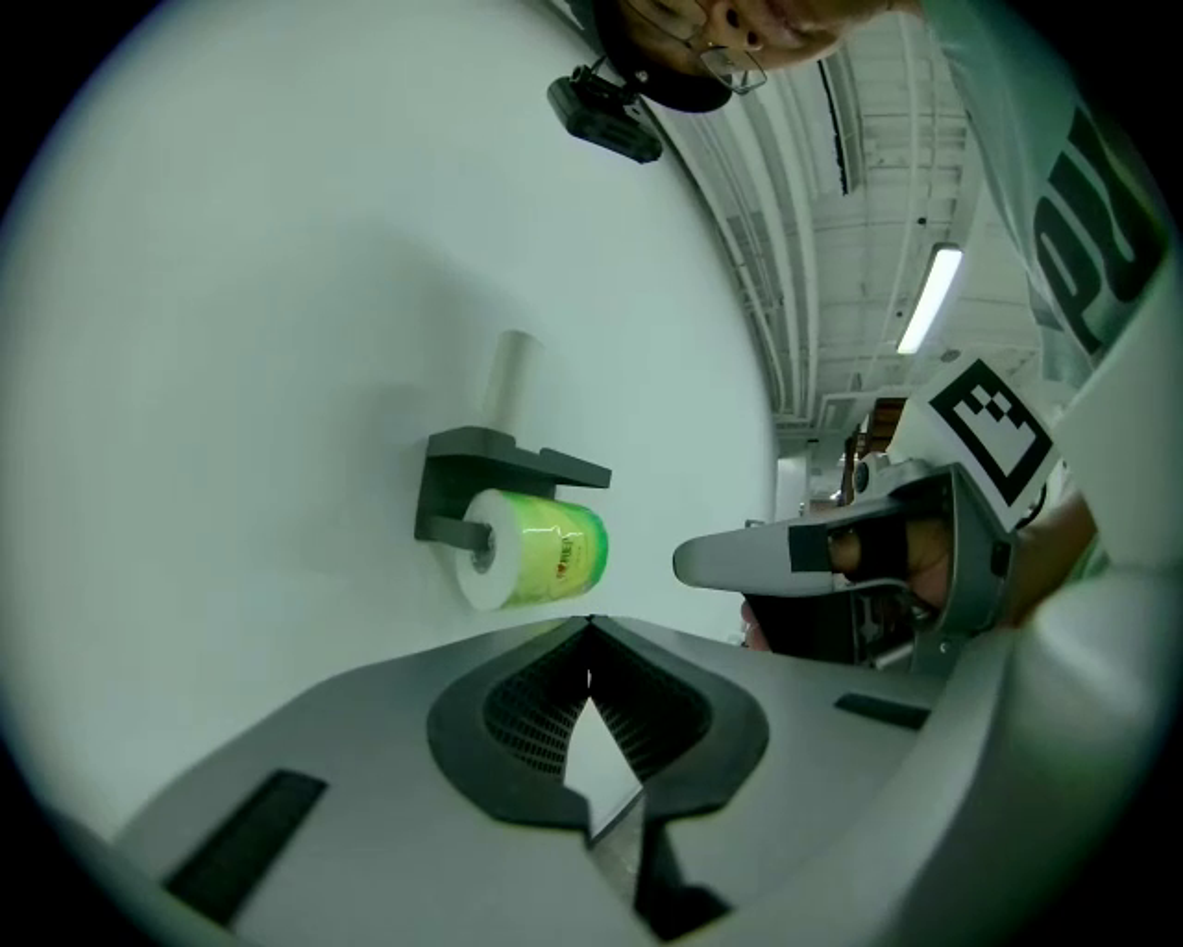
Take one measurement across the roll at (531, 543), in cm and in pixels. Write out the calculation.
Physical size ≈ 8.1 cm
Edges: (531, 496), (531, 603)
Size in the image = 603 - 496 = 107 px
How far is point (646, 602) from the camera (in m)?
0.580
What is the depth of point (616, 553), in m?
0.482
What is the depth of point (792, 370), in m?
2.129
